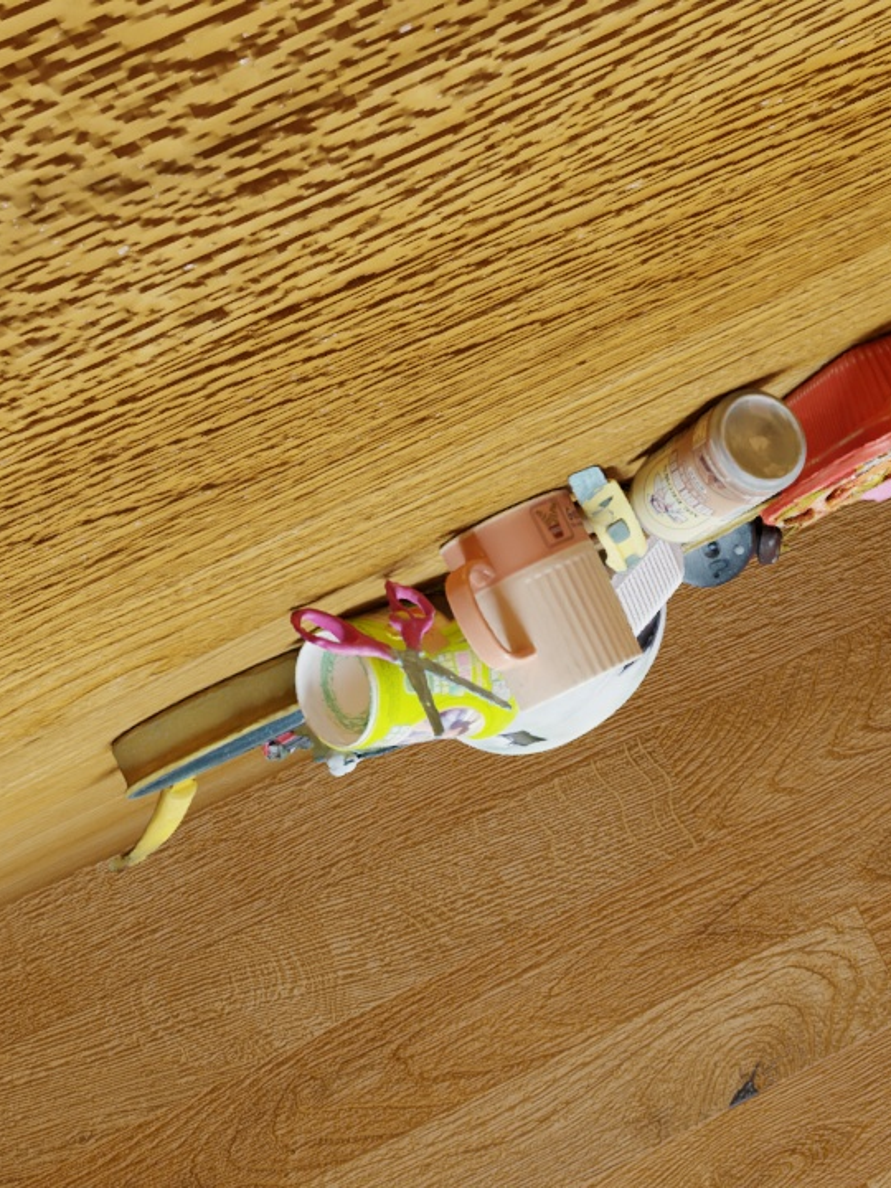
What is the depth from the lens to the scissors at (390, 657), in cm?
83.3
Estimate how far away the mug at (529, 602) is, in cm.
85.5
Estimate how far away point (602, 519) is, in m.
0.904
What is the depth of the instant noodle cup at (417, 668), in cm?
99.1
